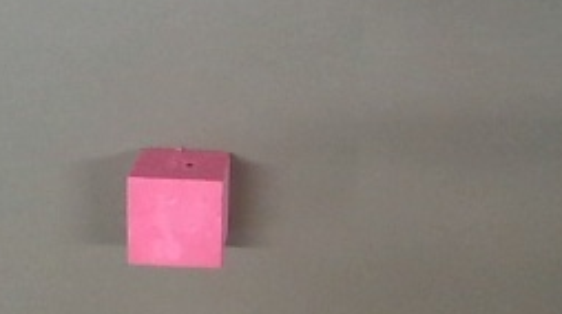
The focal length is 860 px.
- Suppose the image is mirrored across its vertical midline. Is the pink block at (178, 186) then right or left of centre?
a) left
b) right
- b
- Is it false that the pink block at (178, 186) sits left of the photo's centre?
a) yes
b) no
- b
